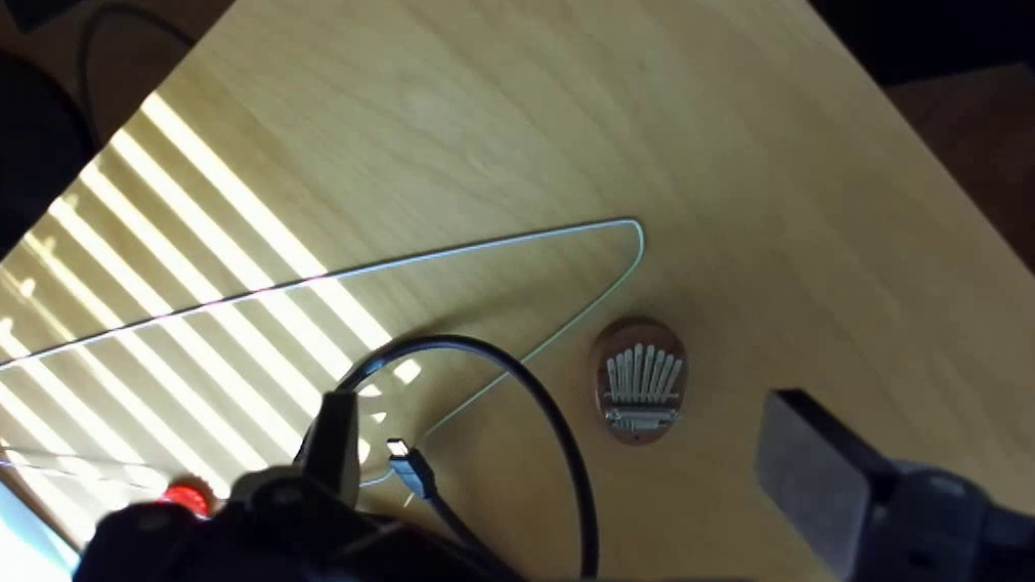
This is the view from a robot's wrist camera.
gripper opening for the small thumb piano:
1.9 inches.
the small thumb piano major axis length:
2.8 inches.
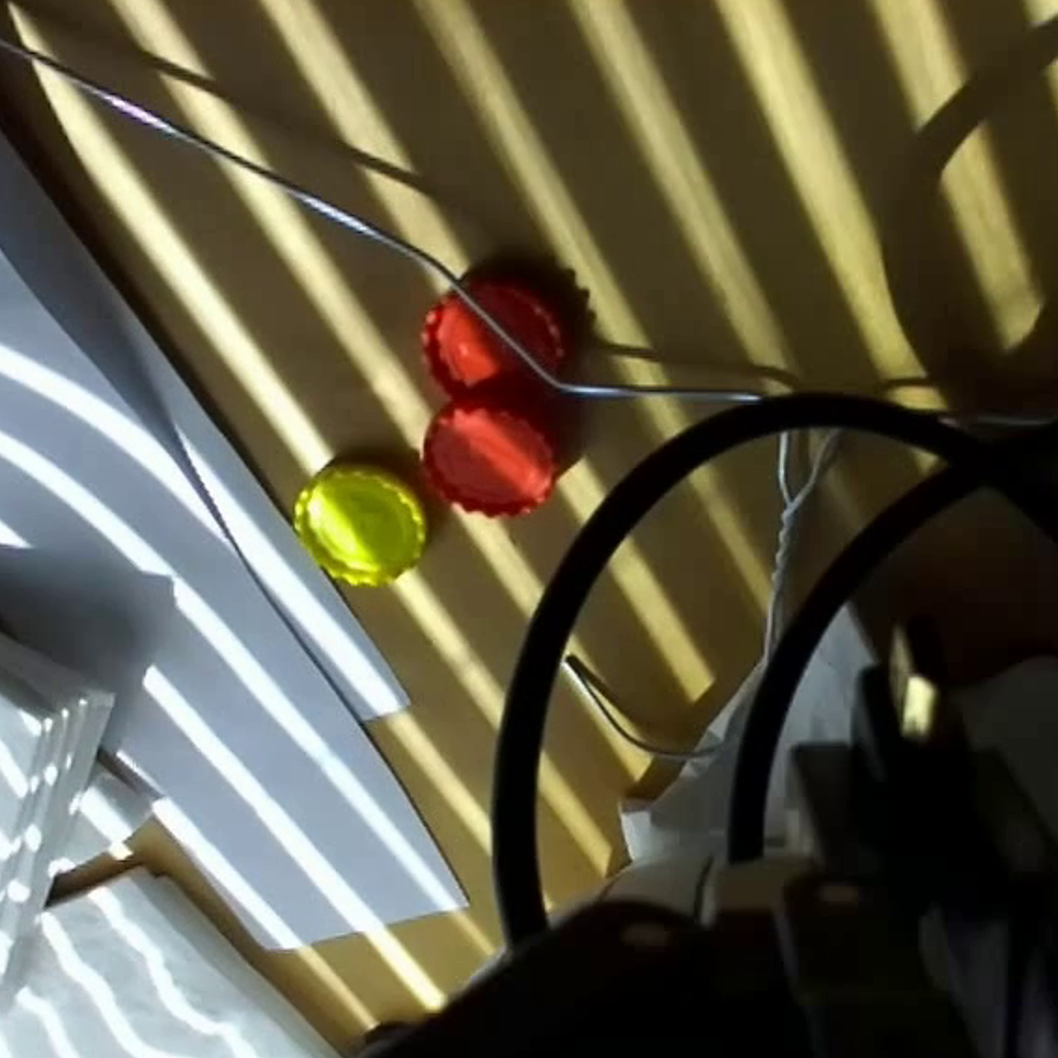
gripper opening for the yellow cap:
1.2 inches.
